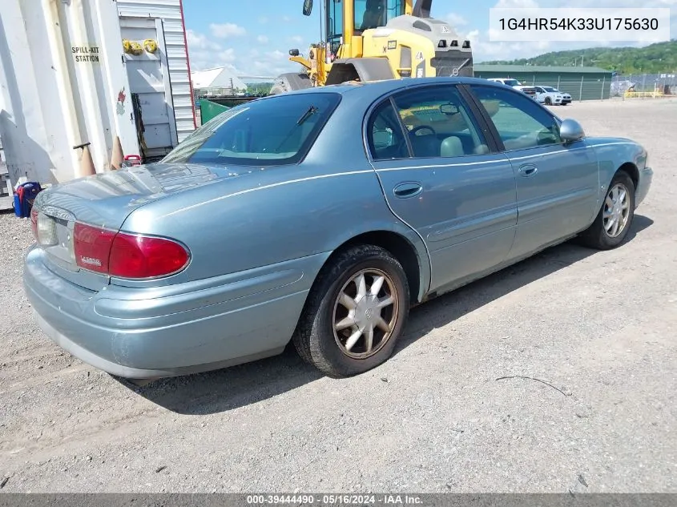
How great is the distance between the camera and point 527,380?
9.14 feet

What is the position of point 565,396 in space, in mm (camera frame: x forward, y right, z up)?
(2619, 1144, -724)

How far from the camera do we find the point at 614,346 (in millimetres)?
3100

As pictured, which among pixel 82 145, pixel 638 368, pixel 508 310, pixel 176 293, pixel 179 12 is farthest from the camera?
pixel 179 12

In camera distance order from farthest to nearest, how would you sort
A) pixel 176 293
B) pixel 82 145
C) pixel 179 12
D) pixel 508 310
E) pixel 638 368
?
pixel 179 12 > pixel 82 145 > pixel 508 310 > pixel 638 368 > pixel 176 293

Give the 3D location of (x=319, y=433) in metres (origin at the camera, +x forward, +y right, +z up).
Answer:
(2.45, -0.09, -0.85)

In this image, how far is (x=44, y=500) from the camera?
210 cm

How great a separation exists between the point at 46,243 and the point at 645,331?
3.54m

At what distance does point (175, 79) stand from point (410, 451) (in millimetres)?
10269

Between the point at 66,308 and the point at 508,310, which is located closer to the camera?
the point at 66,308

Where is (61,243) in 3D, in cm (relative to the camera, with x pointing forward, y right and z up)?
(254, -135, 5)

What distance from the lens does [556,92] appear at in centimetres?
3981

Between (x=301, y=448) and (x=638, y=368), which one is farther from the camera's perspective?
(x=638, y=368)

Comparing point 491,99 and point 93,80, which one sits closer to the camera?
point 491,99

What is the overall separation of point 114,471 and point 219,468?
0.46 metres

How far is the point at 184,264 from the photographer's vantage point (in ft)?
7.19

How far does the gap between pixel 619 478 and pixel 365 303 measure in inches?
55.3

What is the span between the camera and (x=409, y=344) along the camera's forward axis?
3270 millimetres

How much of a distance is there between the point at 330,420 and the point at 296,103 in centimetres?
190

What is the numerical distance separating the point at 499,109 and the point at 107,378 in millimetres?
3239

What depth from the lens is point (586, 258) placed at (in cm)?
473

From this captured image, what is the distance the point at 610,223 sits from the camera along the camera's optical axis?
4812mm

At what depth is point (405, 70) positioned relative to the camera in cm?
1020
